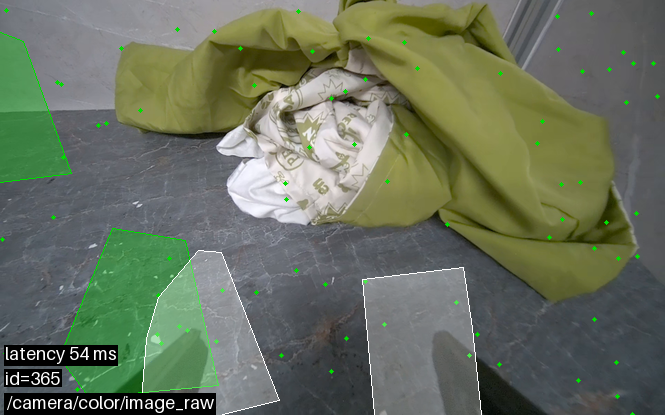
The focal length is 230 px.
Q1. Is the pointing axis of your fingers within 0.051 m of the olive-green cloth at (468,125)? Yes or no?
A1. no

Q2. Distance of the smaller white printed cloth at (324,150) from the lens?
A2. 0.19 m

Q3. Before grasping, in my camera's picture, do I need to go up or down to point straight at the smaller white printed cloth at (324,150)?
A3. up

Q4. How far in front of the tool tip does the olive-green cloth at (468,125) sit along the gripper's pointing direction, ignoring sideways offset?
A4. 0.09 m

